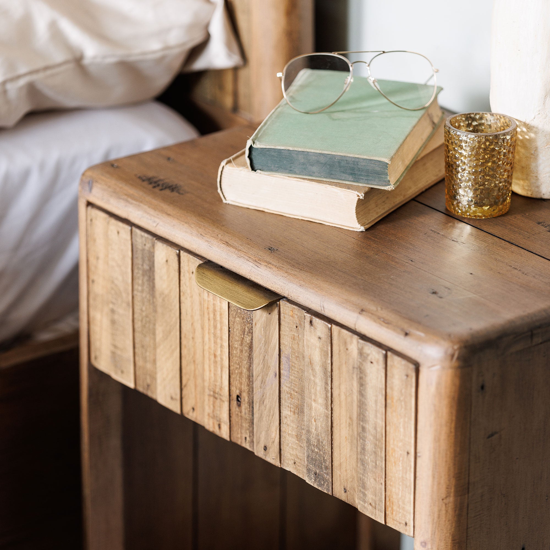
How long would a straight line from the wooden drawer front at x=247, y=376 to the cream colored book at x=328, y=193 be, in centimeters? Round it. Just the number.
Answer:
15
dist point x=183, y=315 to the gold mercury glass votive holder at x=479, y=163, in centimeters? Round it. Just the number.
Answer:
26
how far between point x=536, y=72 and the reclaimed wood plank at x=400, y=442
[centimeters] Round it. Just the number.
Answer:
30
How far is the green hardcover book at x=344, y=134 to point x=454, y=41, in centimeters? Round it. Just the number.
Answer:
23
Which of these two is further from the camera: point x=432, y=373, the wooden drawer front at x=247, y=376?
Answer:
wooden drawer front at x=247, y=376
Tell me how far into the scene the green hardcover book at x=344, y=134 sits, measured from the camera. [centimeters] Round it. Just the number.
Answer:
85
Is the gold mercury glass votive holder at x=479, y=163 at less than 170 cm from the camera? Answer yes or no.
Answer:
Yes.
